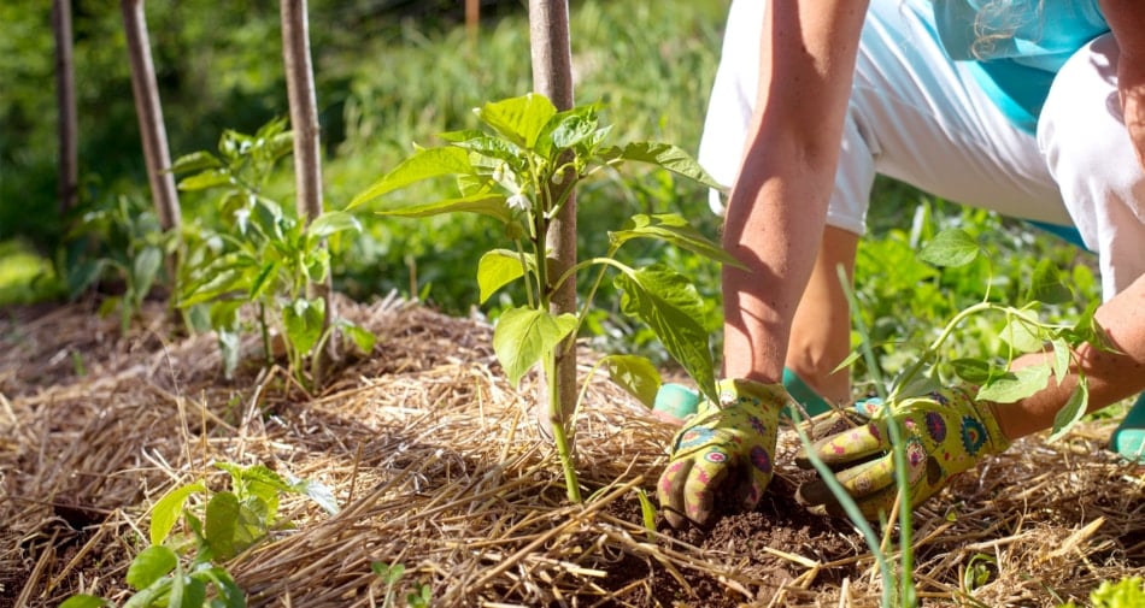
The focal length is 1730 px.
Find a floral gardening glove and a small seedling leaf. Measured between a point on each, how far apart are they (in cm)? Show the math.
Floral gardening glove: at (926, 438), depth ≈ 160.8 cm
Small seedling leaf: at (458, 206), depth ≈ 152.8 cm
Difference in the image plane ≈ 47.8 cm
Depth difference = 160.8 - 152.8 = 8.0 cm
Total distance = sqrt(difference in the image plane^2 + depth difference^2) = sqrt(47.8^2 + 8.0^2) = 48.5 cm
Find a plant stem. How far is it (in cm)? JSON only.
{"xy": [561, 431], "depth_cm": 157.5}
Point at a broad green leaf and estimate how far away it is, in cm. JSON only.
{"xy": [671, 318], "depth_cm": 153.8}
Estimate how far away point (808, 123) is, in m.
1.708
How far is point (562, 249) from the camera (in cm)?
166.8
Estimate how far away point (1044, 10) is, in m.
1.833
